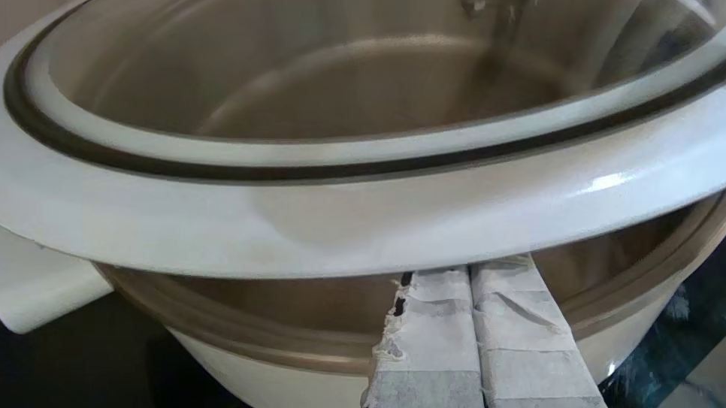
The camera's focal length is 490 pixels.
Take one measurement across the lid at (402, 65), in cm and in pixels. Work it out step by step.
True size ≈ 21.4 cm
Endpoints: (22, 65), (717, 65)
Size in pixels = 717 - 22 = 695 px
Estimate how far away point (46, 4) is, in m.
0.322
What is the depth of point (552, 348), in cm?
8.5
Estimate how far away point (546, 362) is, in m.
0.082
